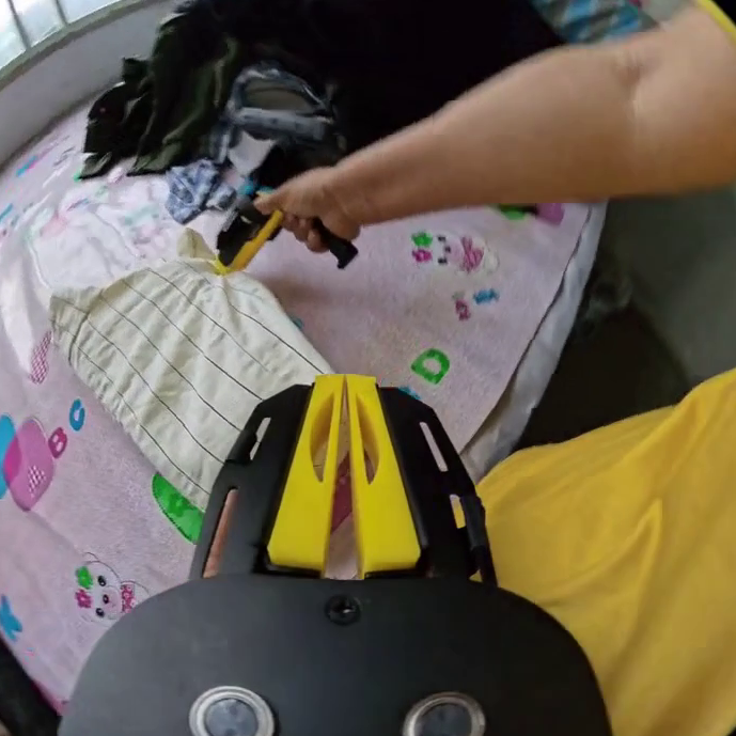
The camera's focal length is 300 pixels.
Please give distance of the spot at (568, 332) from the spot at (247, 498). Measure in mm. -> About 485 mm.
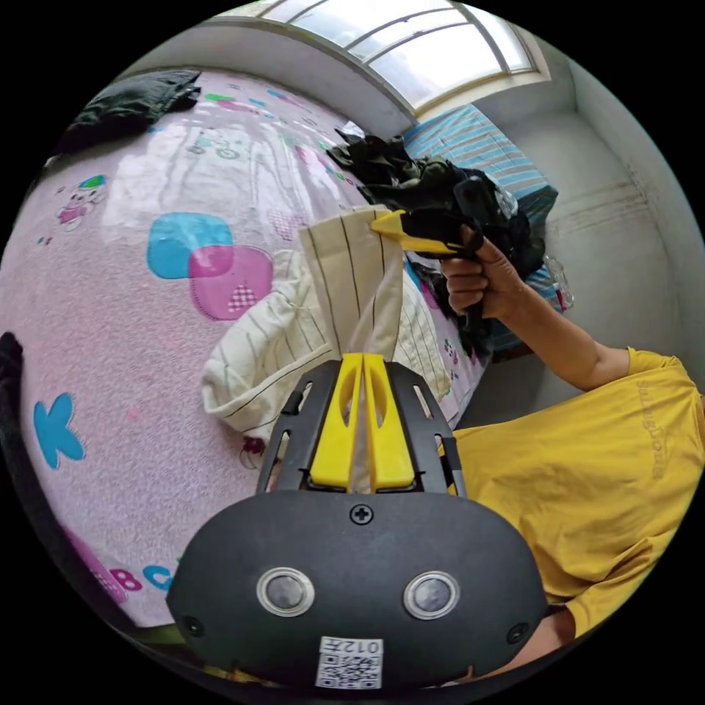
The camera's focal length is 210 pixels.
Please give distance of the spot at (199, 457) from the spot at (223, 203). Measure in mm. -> About 355 mm.
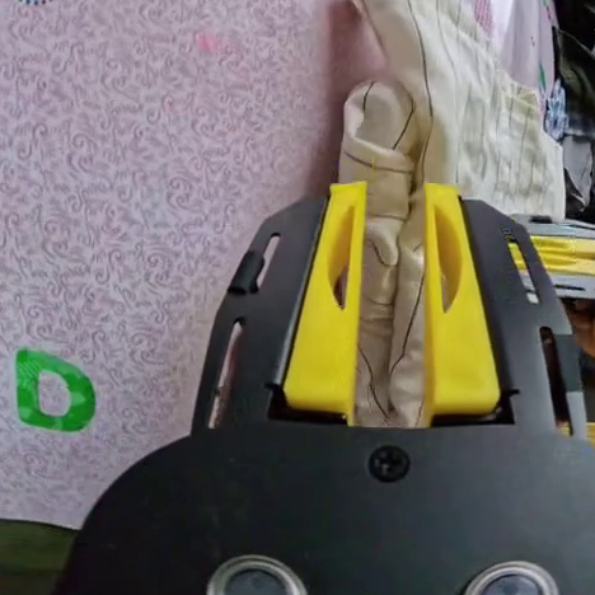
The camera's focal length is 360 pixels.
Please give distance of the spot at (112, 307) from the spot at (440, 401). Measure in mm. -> About 138 mm.
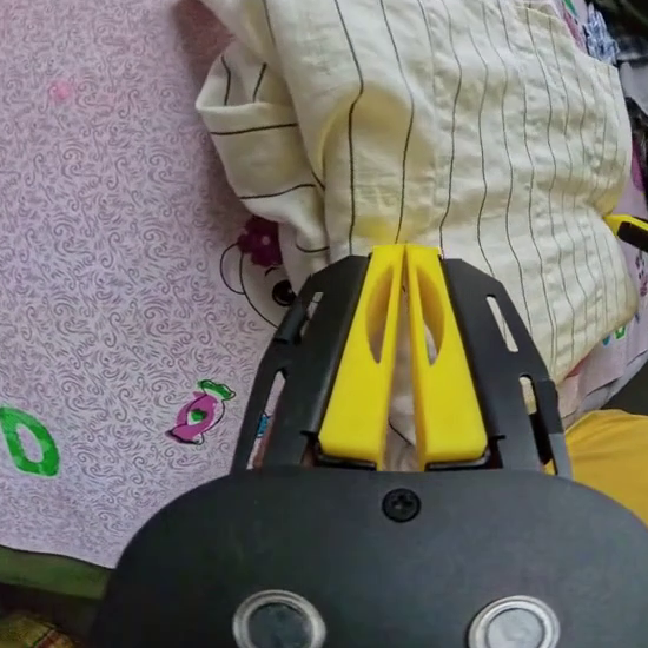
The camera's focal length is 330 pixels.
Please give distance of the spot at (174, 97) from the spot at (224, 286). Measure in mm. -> About 100 mm.
